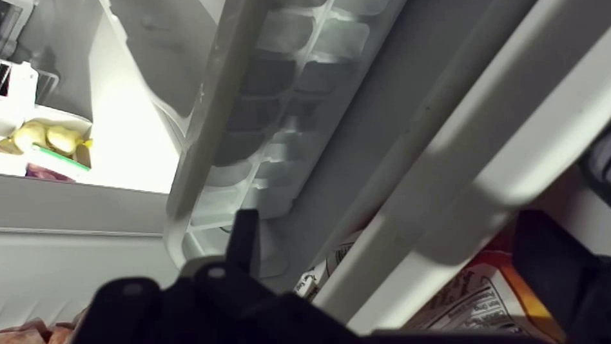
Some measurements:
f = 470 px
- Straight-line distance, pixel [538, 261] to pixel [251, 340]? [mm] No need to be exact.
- roughly 98 millimetres
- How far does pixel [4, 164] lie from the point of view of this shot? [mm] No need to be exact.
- roughly 818 millimetres
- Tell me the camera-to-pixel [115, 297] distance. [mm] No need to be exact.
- roughly 102 millimetres
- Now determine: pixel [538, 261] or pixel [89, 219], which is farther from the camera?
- pixel [89, 219]
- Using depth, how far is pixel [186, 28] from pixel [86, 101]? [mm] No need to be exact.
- roughly 334 millimetres
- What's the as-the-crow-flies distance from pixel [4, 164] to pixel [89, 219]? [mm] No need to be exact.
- roughly 446 millimetres
